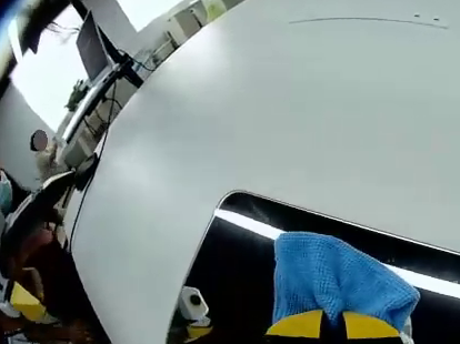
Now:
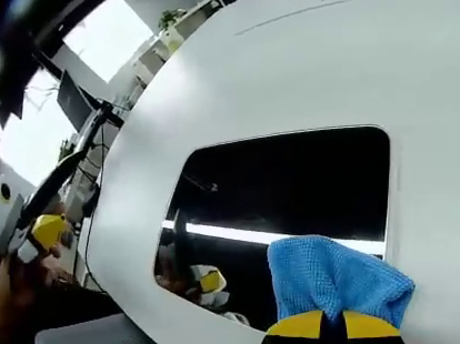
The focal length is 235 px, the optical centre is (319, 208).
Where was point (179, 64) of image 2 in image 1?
[215, 36]
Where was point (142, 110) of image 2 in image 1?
[165, 79]
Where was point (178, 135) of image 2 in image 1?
[210, 144]
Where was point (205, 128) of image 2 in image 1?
[254, 153]
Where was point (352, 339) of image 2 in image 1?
on the gripper
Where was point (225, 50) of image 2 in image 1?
[285, 36]
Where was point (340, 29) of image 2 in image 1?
[453, 71]
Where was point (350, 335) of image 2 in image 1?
on the gripper
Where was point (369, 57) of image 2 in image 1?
out of view
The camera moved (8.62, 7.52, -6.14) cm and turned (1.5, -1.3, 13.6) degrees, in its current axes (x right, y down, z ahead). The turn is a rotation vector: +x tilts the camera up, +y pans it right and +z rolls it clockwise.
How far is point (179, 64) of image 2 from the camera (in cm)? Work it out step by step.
Match in image 1: (215, 36)
Lens distortion: too large to triangulate
Depth ≈ 52.0 cm
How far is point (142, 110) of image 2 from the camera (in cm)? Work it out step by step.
Match in image 1: (165, 79)
Lens distortion: too large to triangulate
Depth ≈ 48.5 cm
